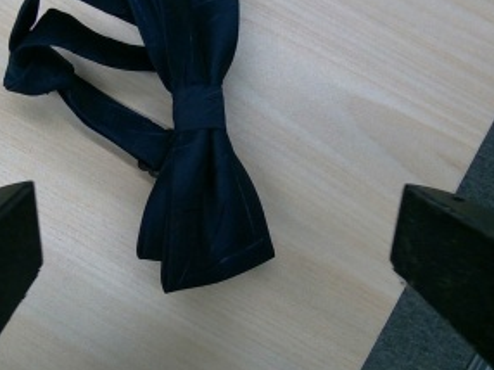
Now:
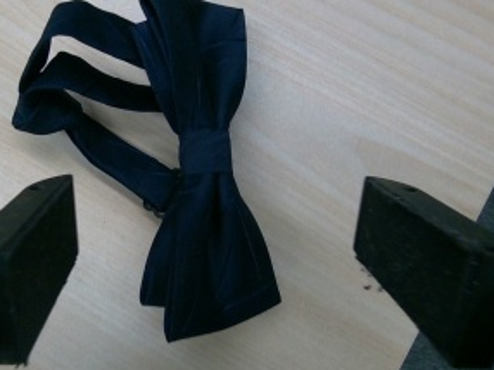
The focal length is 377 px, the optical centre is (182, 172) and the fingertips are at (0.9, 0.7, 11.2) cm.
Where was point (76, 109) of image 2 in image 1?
[68, 70]
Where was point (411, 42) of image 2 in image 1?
out of view
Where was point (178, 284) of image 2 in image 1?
[174, 239]
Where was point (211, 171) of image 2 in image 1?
[205, 127]
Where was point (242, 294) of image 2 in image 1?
[237, 248]
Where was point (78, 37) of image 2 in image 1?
out of view
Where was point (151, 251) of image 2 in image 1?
[146, 210]
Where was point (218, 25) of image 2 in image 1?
out of view
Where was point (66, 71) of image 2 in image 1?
[57, 28]
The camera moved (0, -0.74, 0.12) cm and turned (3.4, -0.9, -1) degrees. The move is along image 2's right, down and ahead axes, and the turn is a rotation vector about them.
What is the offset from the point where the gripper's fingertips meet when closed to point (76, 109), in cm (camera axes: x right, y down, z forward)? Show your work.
Match in image 1: (68, 70)
Lens distortion: small
Without the rotation = (68, 70) rotated by (-3.4, 0.9, 1) degrees = (78, 92)
Disparity in y = 92 - 109 = -17 px
Pixels from centre = 92 - 172 = -80 px
Depth = (focal length × move down - pixels from centre × move ahead) / disparity = (377 × (-0.74) - (-80) × 0.12) / (-17) = (-278.98 - (-9.6)) / (-17) = -269.38 / (-17) = 15.8 cm
Right of the camera = (x - centre x) × depth / focal length = (76 - 182) × 15.8 / 377 = -4.4 cm
Down from the camera = (y - centre y) × depth / focal length = (109 - 172) × 15.8 / 377 = -2.6 cm
Offset = (right, down, depth) - fingertips = (-4.4, -2.6, 15.8) - (0.9, 0.7, 11.2) = (-5.3, -3.3, 4.6) cm
Is that point where the fingertips would close? no
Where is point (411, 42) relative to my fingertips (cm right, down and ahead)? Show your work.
Match in image 1: out of view, so can't triangulate
Depth by eye ≈ 16.0 cm
Right of the camera = (x - centre x) × depth / focal length = (411 - 182) × 16.0 / 377 = 9.7 cm
Down from the camera = (y - centre y) × depth / focal length = (42 - 172) × 16.0 / 377 = -5.5 cm
Offset = (right, down, depth) - fingertips = (9.7, -5.5, 16.0) - (0.9, 0.7, 11.2) = (8.8, -6.2, 4.8) cm
Is that point where the fingertips would close? no
